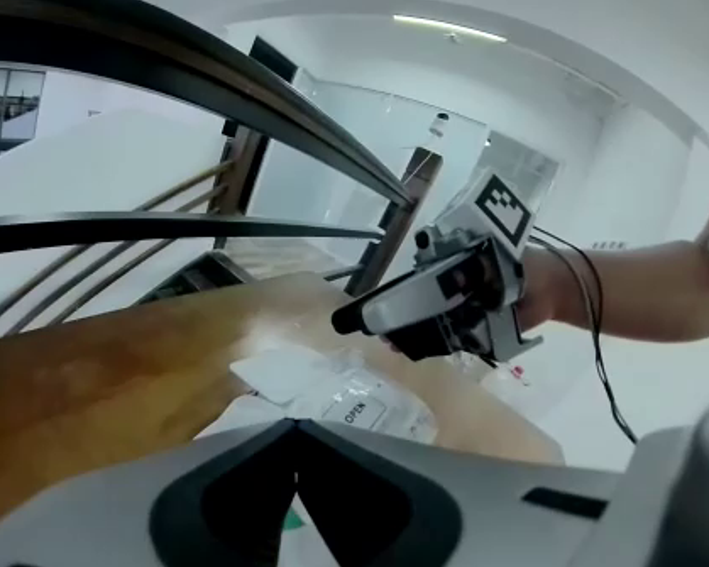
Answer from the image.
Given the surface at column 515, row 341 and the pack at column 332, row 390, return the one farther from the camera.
the surface at column 515, row 341
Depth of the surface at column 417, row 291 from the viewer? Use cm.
18.5 centimeters
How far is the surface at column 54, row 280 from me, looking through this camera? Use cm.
90.3 centimeters
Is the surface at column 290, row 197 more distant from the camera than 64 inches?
yes
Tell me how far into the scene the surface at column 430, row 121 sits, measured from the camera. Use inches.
116.6 inches
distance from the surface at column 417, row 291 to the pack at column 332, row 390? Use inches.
3.6 inches
